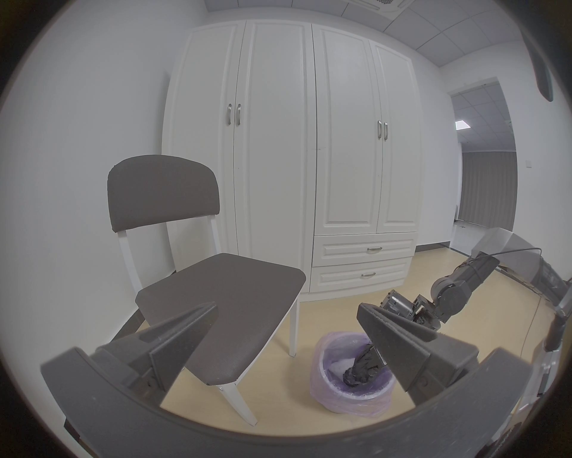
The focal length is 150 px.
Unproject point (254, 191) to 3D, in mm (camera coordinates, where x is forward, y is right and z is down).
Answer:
(720, -150, -184)

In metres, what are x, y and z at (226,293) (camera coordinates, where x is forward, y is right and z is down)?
(0.350, -0.145, 0.157)

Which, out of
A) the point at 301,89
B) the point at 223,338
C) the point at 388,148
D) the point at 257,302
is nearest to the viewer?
the point at 223,338

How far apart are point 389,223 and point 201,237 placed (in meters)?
1.088

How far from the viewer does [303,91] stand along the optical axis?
60.9 centimetres

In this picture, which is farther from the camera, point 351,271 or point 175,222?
point 351,271

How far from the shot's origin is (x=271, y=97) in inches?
23.82

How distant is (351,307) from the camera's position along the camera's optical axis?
33.61 inches

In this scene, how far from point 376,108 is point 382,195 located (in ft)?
1.678

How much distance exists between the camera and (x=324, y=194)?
0.760 m

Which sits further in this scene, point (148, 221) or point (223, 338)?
point (148, 221)

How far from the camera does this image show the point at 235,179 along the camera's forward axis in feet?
2.282

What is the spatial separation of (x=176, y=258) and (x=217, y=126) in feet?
2.411

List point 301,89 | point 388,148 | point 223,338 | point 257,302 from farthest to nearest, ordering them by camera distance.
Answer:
point 388,148, point 301,89, point 257,302, point 223,338

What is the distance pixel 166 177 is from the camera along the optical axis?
0.380 m

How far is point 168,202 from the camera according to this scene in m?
0.395

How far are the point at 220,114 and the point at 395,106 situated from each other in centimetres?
100.9

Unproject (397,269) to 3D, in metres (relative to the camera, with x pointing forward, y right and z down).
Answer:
(0.948, 0.807, 0.292)

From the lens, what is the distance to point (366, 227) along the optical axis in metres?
0.833

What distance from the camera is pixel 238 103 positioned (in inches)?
23.48

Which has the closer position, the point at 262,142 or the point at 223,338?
the point at 223,338

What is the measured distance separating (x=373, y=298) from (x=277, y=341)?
702 mm

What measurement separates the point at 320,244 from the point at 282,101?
29.72 inches
